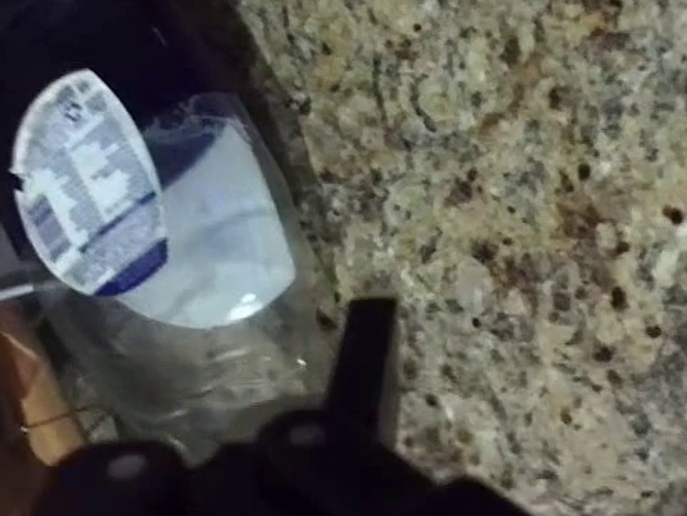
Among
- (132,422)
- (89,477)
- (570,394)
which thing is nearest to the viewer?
(89,477)

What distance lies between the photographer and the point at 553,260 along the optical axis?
0.369 metres

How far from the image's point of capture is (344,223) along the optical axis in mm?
432

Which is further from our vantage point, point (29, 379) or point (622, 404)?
point (29, 379)

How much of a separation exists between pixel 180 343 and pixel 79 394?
8.2cm

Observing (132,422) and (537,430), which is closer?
(537,430)

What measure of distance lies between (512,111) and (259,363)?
15.0cm

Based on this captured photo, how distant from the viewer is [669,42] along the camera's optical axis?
0.322 meters

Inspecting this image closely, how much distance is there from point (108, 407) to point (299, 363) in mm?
106

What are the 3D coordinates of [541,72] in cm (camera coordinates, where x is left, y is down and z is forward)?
(-7.1, -6.6, 35.5)

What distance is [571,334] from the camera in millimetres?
370

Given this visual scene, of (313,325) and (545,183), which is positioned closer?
(545,183)

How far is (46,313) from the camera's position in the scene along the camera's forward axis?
483mm

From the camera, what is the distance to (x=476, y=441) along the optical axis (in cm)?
40.8

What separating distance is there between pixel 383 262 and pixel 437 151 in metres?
0.055

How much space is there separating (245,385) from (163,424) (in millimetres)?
50

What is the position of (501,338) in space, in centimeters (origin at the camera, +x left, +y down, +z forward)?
(-6.1, 3.1, 38.8)

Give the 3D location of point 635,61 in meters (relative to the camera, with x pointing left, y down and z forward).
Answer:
(-0.098, -0.066, 0.331)

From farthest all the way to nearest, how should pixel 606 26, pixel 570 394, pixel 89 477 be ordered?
pixel 570 394 > pixel 606 26 > pixel 89 477

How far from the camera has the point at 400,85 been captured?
399 millimetres

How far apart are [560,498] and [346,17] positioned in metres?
0.208

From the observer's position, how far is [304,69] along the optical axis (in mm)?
429

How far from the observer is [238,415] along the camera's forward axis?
0.446 m
